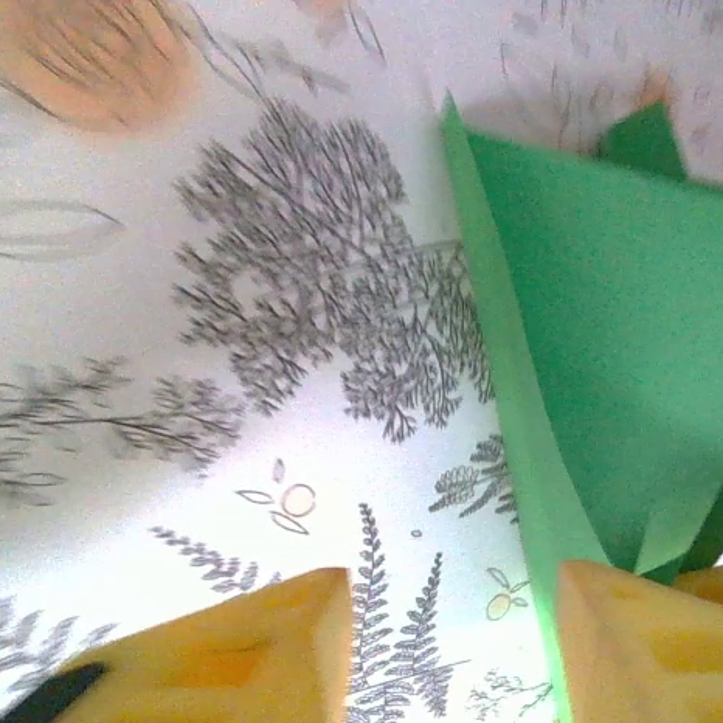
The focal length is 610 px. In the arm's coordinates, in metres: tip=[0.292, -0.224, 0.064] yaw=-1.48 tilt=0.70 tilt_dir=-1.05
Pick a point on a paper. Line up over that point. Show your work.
Paper: pixel (568, 236)
Going straight down, the gripper lands at: (320, 502)
Error right in the picture ≈ 0.051 m
Error up in the picture ≈ 0.056 m
Picture right, in the arm's axes = (cos(yaw), sin(yaw)) = (cos(-1.48), sin(-1.48)) = (0.091, -0.996)
Picture up, in the arm's axes = (-sin(yaw), cos(yaw)) = (0.996, 0.091)
Move = error right × picture right + error up × picture up = 0.051 × (0.091, -0.996) + 0.056 × (0.996, 0.091) = (0.060, -0.046) m
Goal = tip + move = (0.292, -0.224) + (0.060, -0.046) = (0.352, -0.270) m
Distance to move = √(0.060² + (-0.046)²) = 0.076 m
Lined up before the move (within 0.02 m)? 0.076 ≥ 0.02, so no
